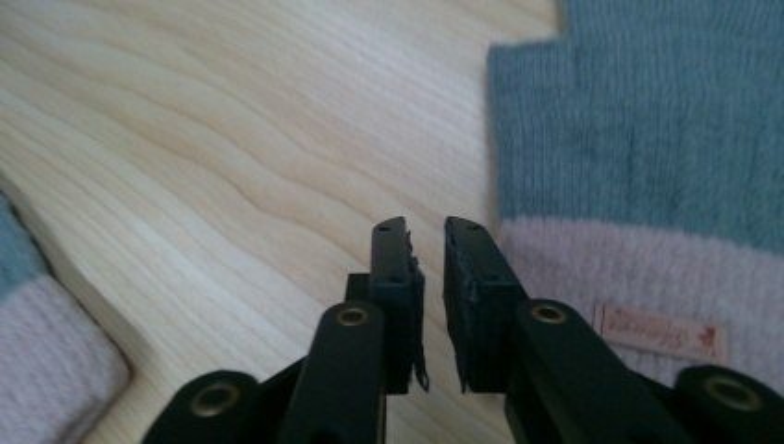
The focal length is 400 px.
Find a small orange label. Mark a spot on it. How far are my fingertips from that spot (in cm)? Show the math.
Where the fingertips would meet: at (422, 252), depth ≈ 11.2 cm
Small orange label: at (661, 333), depth ≈ 11.9 cm
Forward = object depth - fingertip depth = 11.9 - 11.2 = 0.7 cm
Right of the fingertips ≈ 7.2 cm
Down from the fingertips ≈ 2.5 cm
Total distance = sqrt(forward^2 + right^2 + down^2) = sqrt(0.7^2 + 7.2^2 + 2.5^2) = 7.7 cm
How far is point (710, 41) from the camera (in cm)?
13.7
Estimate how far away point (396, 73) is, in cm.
15.3
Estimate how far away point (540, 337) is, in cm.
6.4
